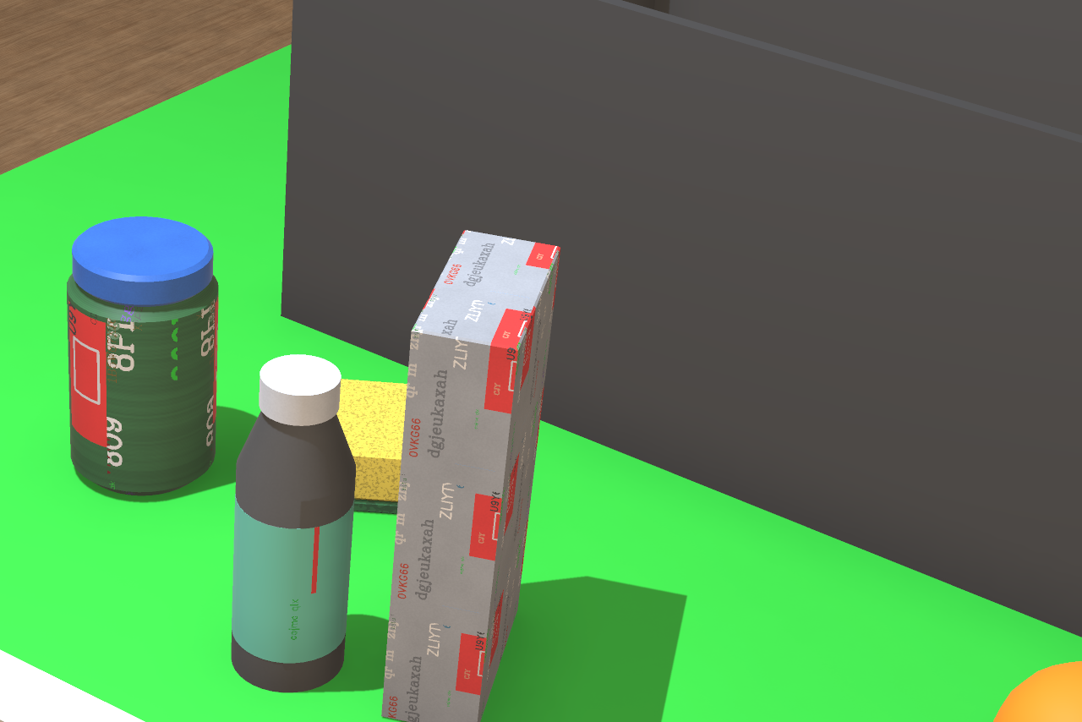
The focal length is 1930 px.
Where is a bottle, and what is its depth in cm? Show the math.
Location: (292, 531)
Opposite edges: (234, 521), (351, 525)
Size in pixels = sqrt((351 - 234)^2 + (525 - 521)^2) = 117 px
Actual size ≈ 4.5 cm
Distance from the camera = focal length * actual size / size in pixels = 1930 * 4.5 / 117 = 74.2 cm
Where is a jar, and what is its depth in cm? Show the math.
Location: (142, 355)
Opposite edges: (142, 216), (142, 495)
Size in pixels = 495 - 216 = 279 px
Actual size ≈ 12.4 cm
Distance from the camera = focal length * actual size / size in pixels = 1930 * 12.4 / 279 = 85.8 cm
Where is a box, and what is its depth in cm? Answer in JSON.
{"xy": [467, 475], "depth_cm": 69.4}
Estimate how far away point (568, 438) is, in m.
0.949
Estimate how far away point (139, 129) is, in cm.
121.3
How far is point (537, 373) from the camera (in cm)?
73.6
